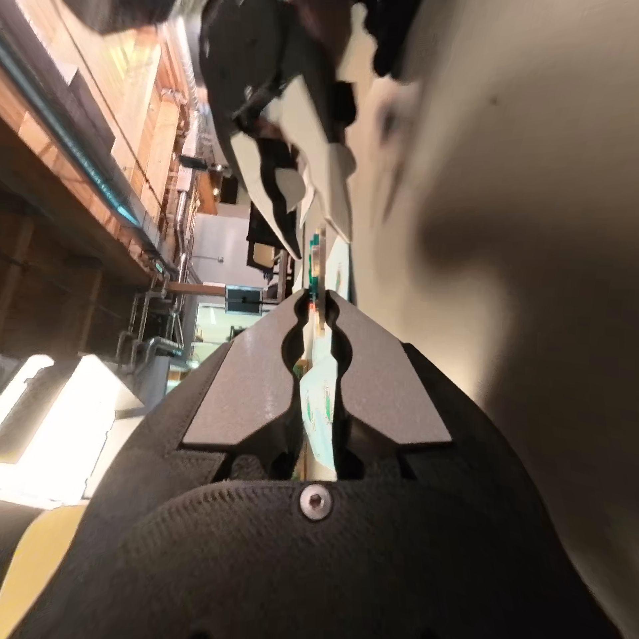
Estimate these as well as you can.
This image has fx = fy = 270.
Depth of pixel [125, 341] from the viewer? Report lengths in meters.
Approximately 4.517 m.

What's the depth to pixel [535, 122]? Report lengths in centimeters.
8.4 cm, roughly.

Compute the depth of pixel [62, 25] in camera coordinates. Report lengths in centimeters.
Depth: 302.0 cm.

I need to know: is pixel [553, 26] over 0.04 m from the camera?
yes

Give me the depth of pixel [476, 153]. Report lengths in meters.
Pixel [476, 153] sits about 0.108 m away.

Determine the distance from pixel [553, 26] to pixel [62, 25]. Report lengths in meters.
Roughly 5.277 m.

